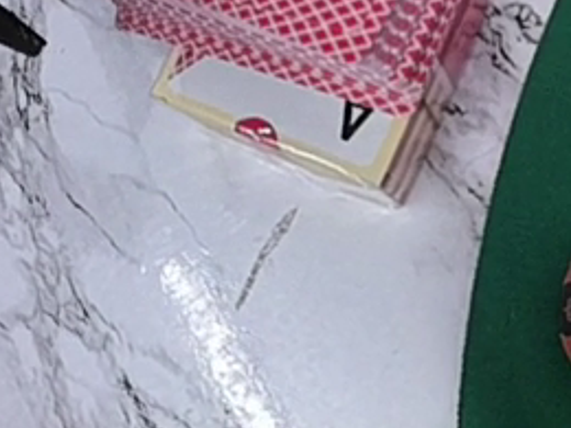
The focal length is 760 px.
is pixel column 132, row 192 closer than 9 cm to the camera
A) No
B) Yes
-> A) No
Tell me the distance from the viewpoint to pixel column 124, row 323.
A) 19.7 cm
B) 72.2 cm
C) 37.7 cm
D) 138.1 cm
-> A) 19.7 cm
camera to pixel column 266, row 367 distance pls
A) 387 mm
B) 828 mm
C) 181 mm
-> C) 181 mm
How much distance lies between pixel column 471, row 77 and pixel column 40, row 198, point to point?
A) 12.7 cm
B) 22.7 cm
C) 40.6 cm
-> A) 12.7 cm
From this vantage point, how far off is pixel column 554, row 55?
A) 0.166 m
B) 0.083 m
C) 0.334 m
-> A) 0.166 m
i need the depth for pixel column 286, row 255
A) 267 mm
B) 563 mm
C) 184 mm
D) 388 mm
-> C) 184 mm
